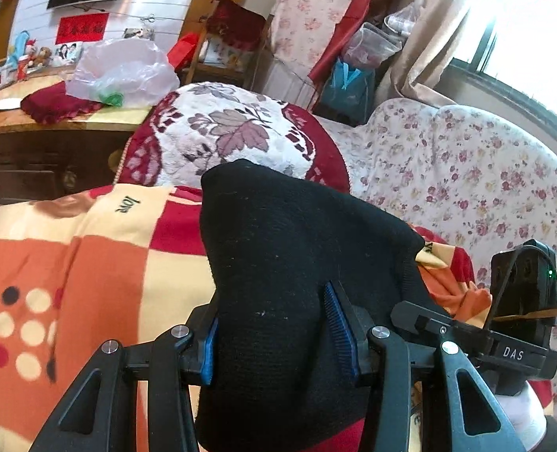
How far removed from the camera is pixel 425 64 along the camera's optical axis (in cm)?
62.3

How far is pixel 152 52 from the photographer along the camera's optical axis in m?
0.514

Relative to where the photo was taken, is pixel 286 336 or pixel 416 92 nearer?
pixel 286 336

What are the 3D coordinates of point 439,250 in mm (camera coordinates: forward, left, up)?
(383, -303, -45)

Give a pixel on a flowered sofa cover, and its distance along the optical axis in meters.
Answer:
(459, 176), 0.465 meters

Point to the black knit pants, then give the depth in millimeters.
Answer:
[282,255], 101 millimeters

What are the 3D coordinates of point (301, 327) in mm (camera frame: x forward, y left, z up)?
(92, -9, -41)

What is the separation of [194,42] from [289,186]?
1.510 metres

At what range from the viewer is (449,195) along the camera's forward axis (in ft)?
1.552

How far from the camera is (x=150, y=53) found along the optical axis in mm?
513

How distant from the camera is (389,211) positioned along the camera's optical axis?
0.553m

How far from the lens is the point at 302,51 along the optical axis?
3.708 ft

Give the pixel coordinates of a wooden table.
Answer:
(13,125)

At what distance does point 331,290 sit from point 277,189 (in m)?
0.054

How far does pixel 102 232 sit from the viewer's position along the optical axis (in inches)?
9.66

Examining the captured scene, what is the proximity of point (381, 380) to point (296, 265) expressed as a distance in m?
0.060

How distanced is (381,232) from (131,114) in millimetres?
669

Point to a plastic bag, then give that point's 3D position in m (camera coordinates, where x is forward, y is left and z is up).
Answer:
(120, 70), at (0.473, 0.448, 0.444)

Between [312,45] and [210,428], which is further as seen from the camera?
[312,45]

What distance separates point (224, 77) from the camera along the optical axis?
46.71 inches

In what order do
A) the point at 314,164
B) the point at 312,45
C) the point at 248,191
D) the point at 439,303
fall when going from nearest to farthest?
the point at 248,191, the point at 439,303, the point at 314,164, the point at 312,45
